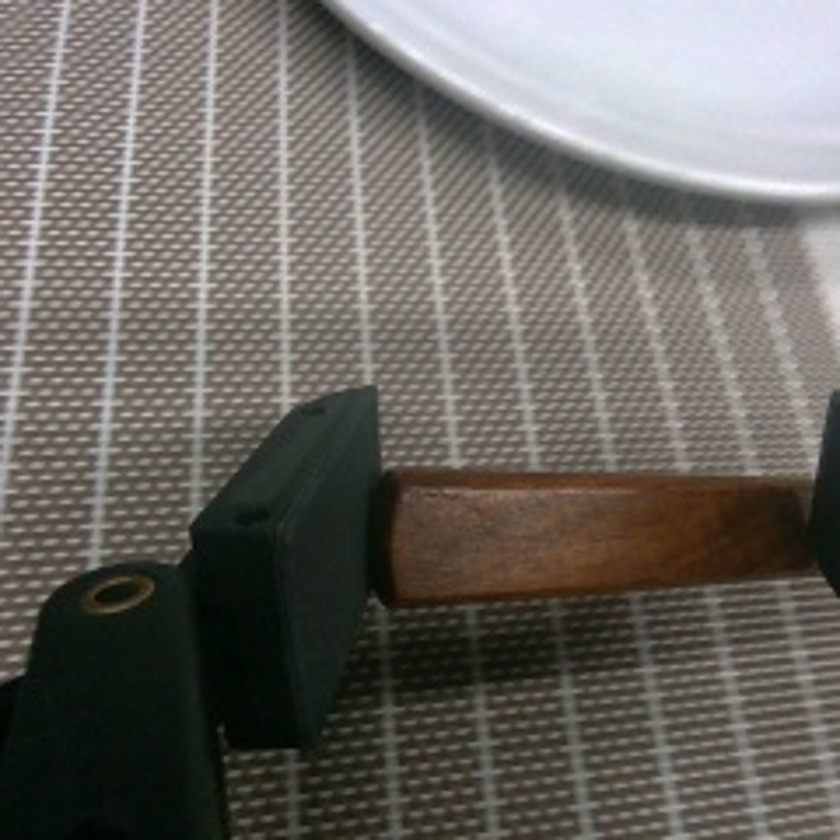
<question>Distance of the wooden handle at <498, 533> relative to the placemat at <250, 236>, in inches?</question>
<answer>Taking depth into account, the placemat at <250, 236> and the wooden handle at <498, 533> are 2.7 inches apart.</answer>
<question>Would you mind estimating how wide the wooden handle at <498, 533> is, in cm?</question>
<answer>The wooden handle at <498, 533> has a width of 1.6 centimetres.</answer>
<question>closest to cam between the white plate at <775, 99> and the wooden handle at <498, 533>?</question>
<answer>Out of the white plate at <775, 99> and the wooden handle at <498, 533>, closest to the camera is the wooden handle.</answer>
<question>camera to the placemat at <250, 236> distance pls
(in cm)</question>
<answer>From the viewpoint of this photo, the placemat at <250, 236> is 12.8 centimetres away.</answer>
